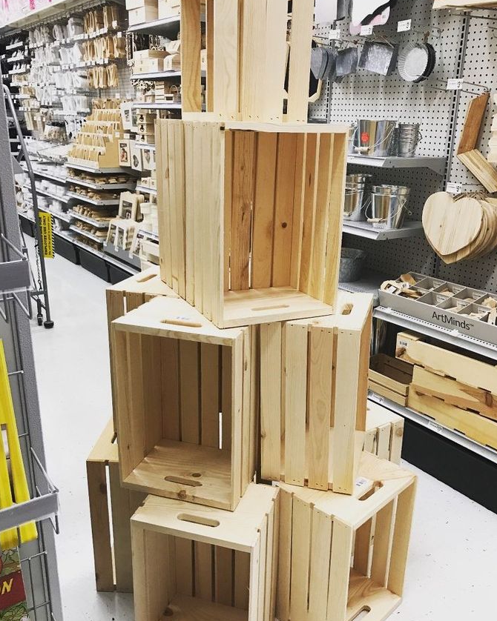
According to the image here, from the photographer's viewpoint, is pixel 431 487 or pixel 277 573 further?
pixel 431 487

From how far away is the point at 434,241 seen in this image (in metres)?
3.04

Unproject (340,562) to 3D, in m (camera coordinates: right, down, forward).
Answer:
(0.28, 0.77, 1.77)

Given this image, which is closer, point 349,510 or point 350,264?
point 349,510

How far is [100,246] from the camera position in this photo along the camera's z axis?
648 cm

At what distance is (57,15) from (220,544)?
7.75 m

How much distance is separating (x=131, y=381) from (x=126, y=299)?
34 centimetres

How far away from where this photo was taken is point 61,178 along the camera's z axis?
7355 mm

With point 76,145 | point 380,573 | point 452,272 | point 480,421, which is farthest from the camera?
point 76,145

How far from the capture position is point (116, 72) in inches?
245

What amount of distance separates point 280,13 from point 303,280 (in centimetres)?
85

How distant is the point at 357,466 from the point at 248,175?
1045 millimetres

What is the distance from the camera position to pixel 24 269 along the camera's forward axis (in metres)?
1.02

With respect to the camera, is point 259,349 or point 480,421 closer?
point 259,349

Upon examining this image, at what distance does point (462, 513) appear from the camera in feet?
8.62

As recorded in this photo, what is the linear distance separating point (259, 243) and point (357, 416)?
77 centimetres

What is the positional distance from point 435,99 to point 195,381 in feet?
7.40

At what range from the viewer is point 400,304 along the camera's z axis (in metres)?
3.01

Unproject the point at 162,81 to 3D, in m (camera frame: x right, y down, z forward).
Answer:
(-0.75, -1.98, 5.00)

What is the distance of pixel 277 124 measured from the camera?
1.63 meters

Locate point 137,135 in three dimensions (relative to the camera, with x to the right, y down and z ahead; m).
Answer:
(-1.08, -1.71, 5.62)

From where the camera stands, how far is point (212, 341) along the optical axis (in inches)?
64.2

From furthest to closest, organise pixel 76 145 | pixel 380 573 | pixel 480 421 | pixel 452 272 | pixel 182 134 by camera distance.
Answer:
pixel 76 145, pixel 452 272, pixel 480 421, pixel 380 573, pixel 182 134
